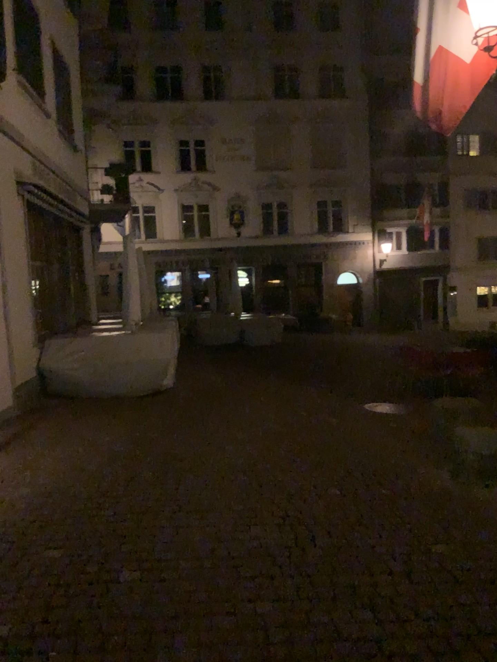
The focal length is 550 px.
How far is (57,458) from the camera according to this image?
4.97m

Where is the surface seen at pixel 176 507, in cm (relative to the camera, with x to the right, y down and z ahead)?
(-50, 127, 385)

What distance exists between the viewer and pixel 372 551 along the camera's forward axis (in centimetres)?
319

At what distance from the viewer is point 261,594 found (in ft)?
8.93

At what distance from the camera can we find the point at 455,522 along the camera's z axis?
3.56 m

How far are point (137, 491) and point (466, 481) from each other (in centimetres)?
250

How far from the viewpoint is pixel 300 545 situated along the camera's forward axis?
3258mm

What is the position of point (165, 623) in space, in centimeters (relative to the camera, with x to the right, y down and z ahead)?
(-37, 135, 250)

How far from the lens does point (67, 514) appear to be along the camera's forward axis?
12.2ft

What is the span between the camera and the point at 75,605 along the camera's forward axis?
105 inches

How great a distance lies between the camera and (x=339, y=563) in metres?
3.04

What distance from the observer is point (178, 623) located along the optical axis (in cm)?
250

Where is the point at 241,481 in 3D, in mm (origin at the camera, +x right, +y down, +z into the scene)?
(-53, 1245, 4383)

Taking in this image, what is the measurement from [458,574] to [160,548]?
5.38 ft
